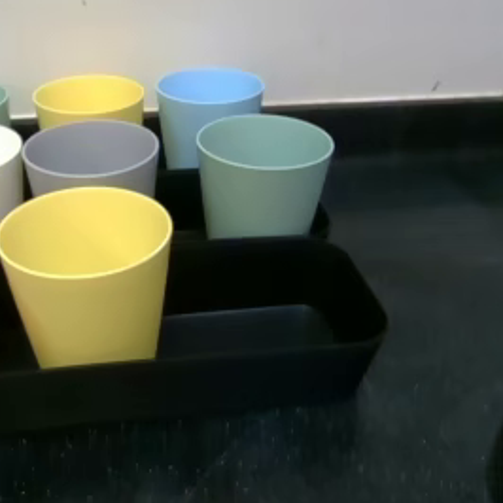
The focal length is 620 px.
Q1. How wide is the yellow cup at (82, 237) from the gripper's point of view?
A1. about 0.063 m

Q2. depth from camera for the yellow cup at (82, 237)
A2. about 0.295 m

